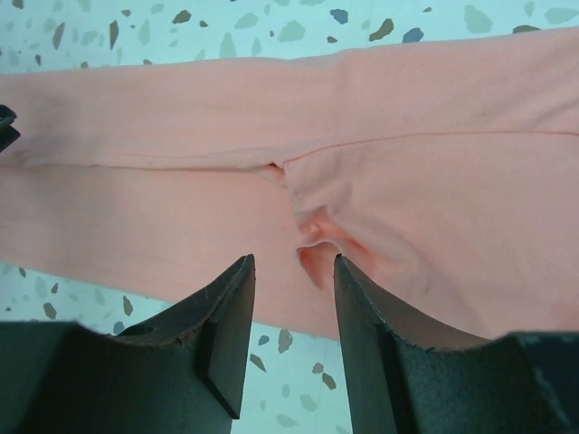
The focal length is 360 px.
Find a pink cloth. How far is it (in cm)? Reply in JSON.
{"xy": [421, 160], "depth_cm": 24.7}
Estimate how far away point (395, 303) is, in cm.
9.4
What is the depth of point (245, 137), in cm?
29.2
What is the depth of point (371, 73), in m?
0.256
